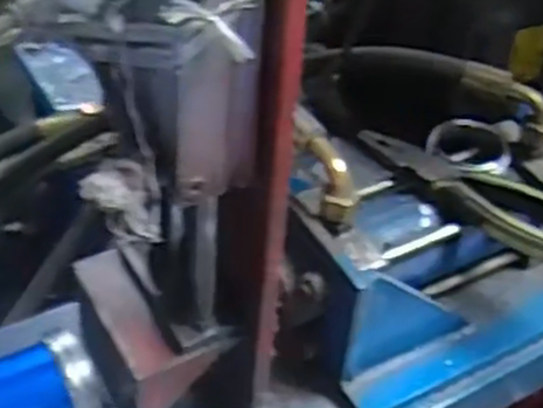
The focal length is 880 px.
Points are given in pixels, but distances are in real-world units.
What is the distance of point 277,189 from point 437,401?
0.240 m

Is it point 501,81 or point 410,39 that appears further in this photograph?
point 410,39

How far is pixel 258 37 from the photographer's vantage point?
0.375 metres

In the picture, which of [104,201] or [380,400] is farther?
[380,400]

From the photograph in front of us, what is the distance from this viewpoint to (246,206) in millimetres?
443

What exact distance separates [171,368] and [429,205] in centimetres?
21.8

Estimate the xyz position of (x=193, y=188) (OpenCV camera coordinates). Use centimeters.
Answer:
(-3.6, -0.7, 40.6)

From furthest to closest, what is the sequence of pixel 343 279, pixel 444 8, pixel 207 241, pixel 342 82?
pixel 342 82 > pixel 444 8 > pixel 343 279 > pixel 207 241

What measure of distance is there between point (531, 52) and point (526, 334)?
26.1 centimetres

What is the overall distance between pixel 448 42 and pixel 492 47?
3.7cm

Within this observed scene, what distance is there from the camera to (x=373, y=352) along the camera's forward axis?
58.3 centimetres

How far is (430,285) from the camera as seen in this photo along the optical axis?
24.52 inches

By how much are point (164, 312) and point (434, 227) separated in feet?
0.641

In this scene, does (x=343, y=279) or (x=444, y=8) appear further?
(x=444, y=8)

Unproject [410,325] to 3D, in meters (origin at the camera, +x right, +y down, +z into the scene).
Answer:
(0.094, 0.082, 0.594)

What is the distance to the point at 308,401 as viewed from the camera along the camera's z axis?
1.931 ft

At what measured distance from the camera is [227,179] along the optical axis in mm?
422

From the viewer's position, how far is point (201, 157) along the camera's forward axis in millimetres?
402

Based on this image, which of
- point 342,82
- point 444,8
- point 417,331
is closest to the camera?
point 417,331

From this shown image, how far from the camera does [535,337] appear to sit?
2.021 ft

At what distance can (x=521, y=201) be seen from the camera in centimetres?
59.7

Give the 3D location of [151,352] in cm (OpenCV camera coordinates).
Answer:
(-6.6, 8.2, 49.6)

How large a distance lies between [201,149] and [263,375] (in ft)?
0.577
